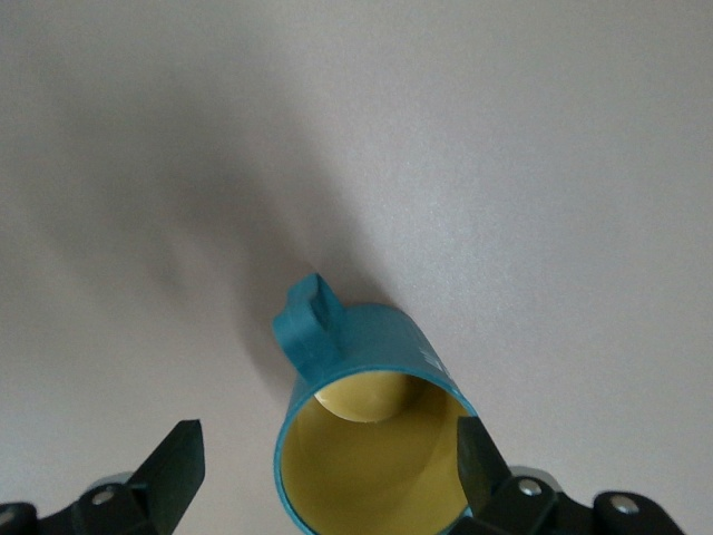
What's the camera's distance to the spot at (x=167, y=137) in centimetres? Roughly is fine. -> 22 centimetres
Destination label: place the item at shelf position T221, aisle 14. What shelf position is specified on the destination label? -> The specified shelf position is T221.
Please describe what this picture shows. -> A blue mug with a yellow interior lies on a plain, light-coloured surface between two black gripper fingers.
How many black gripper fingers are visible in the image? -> There are two black gripper fingers visible.
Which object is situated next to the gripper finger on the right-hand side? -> The blue mug.
